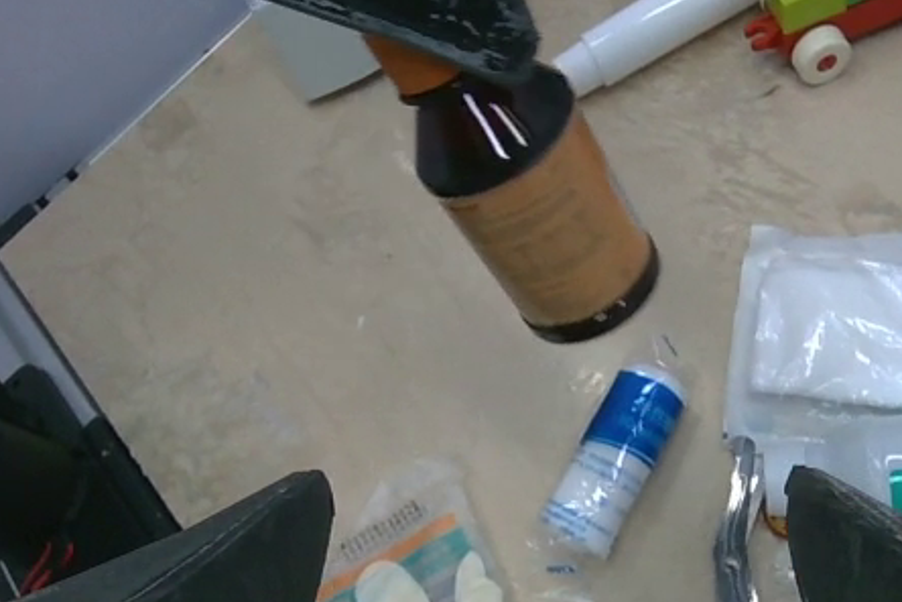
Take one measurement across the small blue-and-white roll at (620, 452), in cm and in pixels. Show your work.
Actual size ≈ 3.3 cm
Edges: (583, 433), (653, 470)
Apparent size = √((653 - 583)² + (470 - 433)²) = 79 px
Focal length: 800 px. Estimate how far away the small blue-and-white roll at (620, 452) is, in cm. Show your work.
Depth = focal length × actual size / apparent size = 800 × 3.3 / 79 = 33.4 cm
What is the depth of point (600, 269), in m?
0.21
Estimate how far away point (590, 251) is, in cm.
20.8
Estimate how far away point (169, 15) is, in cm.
59.8
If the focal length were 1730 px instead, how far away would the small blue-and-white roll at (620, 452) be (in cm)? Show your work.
Depth = focal length × actual size / apparent size = 1730 × 3.3 / 79 = 72.3 cm
